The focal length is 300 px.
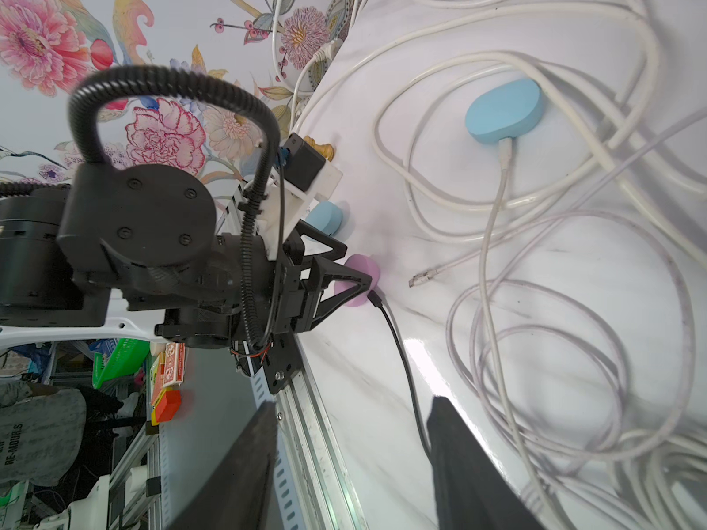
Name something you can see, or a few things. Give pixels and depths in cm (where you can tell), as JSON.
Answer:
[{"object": "blue case", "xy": [505, 109], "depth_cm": 25.6}, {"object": "black cable", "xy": [402, 350]}]

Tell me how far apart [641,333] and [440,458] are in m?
0.188

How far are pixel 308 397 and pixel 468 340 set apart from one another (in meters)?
0.220

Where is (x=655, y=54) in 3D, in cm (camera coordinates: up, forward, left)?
(13.7, 21.0, -21.1)

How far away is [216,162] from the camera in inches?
23.61

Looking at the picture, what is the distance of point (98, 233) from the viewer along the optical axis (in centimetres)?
13.4

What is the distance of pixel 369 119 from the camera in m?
0.402

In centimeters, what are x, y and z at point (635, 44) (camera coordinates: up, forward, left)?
(15.3, 22.2, -20.9)

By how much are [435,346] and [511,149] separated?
179mm

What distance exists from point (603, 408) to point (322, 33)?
0.622m

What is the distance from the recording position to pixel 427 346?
0.287m

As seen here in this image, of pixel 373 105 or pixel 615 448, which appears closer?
pixel 615 448

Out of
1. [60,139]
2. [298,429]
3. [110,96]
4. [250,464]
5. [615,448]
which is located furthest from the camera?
[60,139]

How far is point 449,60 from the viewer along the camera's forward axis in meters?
0.328

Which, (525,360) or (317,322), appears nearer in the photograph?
(525,360)

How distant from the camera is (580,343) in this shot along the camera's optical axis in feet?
0.697

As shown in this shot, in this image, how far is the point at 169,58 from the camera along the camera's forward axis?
45.5 cm

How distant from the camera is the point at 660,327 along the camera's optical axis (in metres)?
0.189
